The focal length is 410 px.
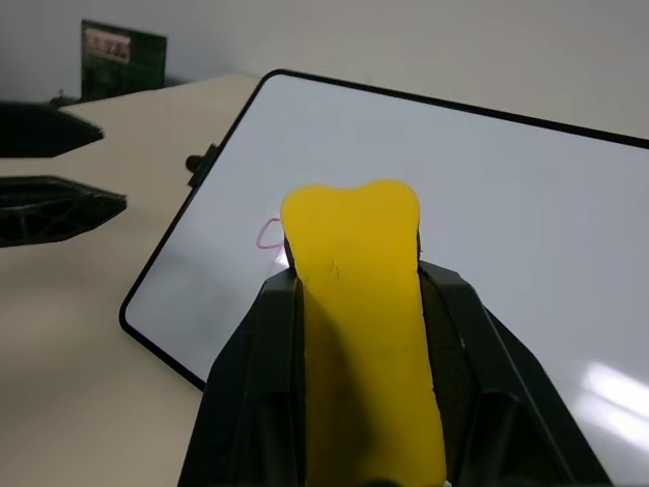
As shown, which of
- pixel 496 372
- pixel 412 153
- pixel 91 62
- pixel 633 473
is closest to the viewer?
pixel 496 372

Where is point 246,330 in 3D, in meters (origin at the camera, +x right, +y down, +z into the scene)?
(-0.015, 0.016, 0.076)

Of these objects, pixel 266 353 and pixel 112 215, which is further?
pixel 112 215

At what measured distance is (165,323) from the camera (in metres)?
0.241

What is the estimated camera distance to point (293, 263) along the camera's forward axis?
9.6 cm

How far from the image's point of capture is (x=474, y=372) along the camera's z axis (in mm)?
64

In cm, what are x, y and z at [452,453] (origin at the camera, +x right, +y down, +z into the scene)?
(2.3, 3.7, 7.3)

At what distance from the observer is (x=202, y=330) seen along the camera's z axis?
0.232m

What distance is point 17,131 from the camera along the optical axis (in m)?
0.206

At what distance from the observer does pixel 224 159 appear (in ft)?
0.897

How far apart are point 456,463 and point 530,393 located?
0.020m

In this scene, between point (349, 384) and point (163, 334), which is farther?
point (163, 334)

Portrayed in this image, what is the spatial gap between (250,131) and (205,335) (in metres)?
0.137

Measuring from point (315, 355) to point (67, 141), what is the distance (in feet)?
0.693

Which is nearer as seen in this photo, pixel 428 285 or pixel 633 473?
pixel 428 285

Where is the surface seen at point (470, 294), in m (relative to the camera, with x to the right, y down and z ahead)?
(0.029, 0.010, 0.080)

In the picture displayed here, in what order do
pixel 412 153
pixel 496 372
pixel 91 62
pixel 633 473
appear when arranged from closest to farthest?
1. pixel 496 372
2. pixel 633 473
3. pixel 412 153
4. pixel 91 62

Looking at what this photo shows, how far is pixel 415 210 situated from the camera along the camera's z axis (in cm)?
9.9

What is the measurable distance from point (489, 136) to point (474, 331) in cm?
17.8

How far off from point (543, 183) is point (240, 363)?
18.9cm

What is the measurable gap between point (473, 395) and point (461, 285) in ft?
0.082

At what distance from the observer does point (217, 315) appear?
0.233m

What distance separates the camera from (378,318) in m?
0.085
